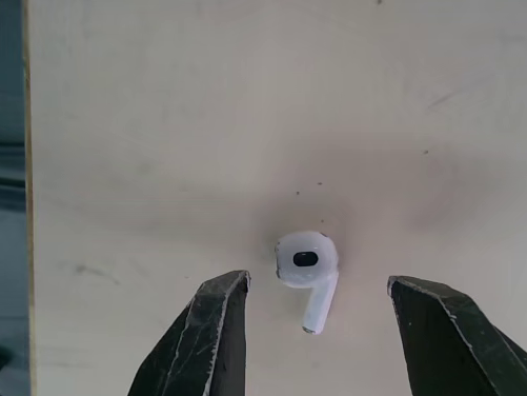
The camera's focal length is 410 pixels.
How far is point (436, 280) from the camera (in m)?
0.11
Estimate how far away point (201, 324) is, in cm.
7.5
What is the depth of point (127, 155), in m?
0.10
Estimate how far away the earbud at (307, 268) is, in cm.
11.4
